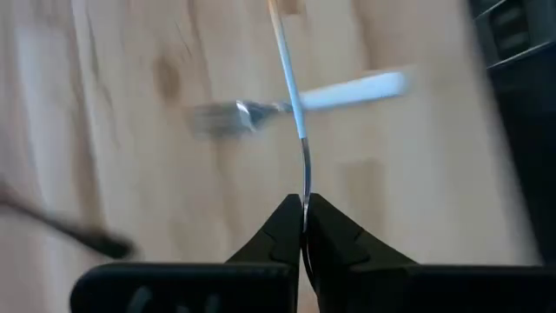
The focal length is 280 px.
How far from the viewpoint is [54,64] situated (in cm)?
21.4

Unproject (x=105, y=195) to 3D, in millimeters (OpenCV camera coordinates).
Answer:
(-129, 27, 207)

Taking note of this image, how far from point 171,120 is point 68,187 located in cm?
9.0

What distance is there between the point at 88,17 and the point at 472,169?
1.060 ft

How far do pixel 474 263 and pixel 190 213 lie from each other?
0.22 m

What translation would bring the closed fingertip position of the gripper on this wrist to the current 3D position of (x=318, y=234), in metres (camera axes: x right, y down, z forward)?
(0.001, 0.002, -0.031)

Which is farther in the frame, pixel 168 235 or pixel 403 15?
pixel 403 15

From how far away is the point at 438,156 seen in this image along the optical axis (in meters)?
0.22

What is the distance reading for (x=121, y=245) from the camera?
204 mm

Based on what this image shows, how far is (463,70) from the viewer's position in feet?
0.74

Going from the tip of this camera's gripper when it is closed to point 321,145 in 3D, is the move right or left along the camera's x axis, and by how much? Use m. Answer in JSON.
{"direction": "right", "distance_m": 0.021}

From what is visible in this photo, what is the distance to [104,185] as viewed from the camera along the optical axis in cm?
20.8

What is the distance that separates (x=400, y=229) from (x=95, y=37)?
0.28 metres

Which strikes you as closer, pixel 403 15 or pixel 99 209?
pixel 99 209

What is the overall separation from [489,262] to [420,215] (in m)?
0.06

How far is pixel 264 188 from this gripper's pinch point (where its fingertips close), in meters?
0.10

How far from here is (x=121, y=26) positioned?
0.22 metres

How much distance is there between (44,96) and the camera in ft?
0.69

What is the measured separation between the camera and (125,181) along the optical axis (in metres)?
0.21

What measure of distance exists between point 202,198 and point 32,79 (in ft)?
0.52

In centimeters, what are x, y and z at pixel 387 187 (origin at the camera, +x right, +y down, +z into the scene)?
(8.2, 2.2, 21.4)

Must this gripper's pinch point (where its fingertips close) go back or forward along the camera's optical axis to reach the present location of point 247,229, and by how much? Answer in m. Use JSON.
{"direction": "forward", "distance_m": 0.099}

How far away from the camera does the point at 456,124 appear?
221 millimetres

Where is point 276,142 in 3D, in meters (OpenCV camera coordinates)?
(-0.002, -0.013, 0.215)
